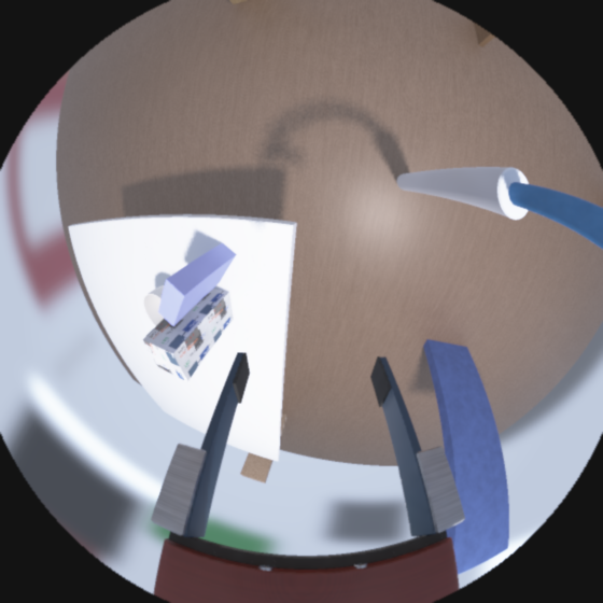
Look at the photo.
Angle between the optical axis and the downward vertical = 35°
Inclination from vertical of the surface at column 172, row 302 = 90°
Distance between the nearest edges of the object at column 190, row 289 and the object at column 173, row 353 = 1.9 centimeters
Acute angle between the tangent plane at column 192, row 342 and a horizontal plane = 90°
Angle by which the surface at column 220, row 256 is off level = 90°
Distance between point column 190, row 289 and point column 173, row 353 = 10.9 centimeters
